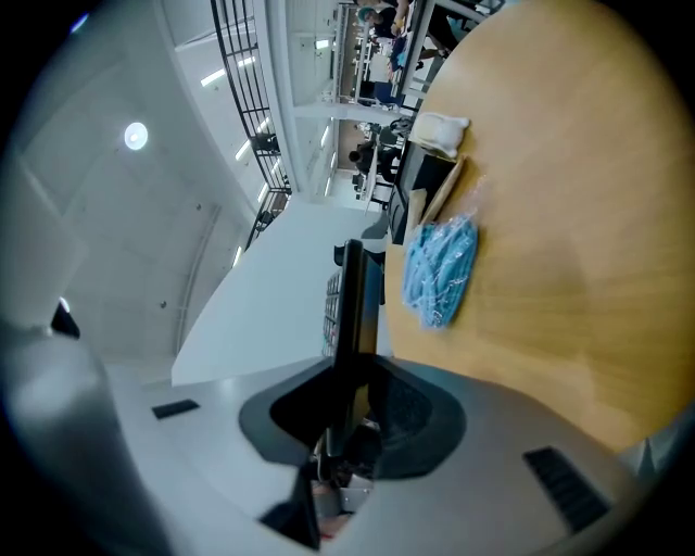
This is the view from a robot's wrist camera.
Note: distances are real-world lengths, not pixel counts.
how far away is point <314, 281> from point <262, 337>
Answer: Around 1.07 m.
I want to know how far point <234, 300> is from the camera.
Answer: Around 2.12 m.
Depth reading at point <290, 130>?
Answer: Around 2.87 m.
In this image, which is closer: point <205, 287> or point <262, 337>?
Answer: Point <262, 337>.
